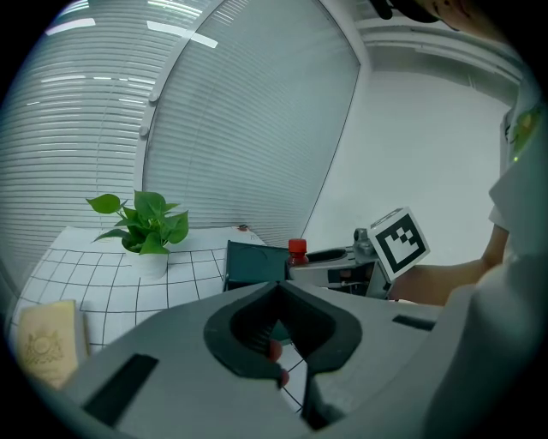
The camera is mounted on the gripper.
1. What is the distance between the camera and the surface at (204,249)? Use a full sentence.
The surface at (204,249) is at a depth of 40 centimeters.
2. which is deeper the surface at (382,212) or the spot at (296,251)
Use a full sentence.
Comparing the surface at (382,212) with the spot at (296,251), the object at greater depth is the surface at (382,212).
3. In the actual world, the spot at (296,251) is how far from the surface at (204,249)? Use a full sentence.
The distance from the spot at (296,251) to the surface at (204,249) is 34 centimeters.
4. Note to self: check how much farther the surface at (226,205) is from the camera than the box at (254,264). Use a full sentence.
In this image, the surface at (226,205) is behind the box at (254,264) by roughly 25 centimeters.
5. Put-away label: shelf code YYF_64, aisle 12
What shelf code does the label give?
Shelf code YYF_64
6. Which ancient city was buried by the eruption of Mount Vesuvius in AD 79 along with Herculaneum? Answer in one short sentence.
The city of Pompeii was buried by that eruption.
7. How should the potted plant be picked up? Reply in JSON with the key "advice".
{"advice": "Grip the white pot gently and keep it upright, without squeezing the leaves."}
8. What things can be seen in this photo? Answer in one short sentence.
There is a potted green plant, a tan item with a printed emblem, a dark green box, a red-topped object, a black and white marker, window blinds and part of a person's arm.
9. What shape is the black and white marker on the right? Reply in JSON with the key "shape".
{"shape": "square"}
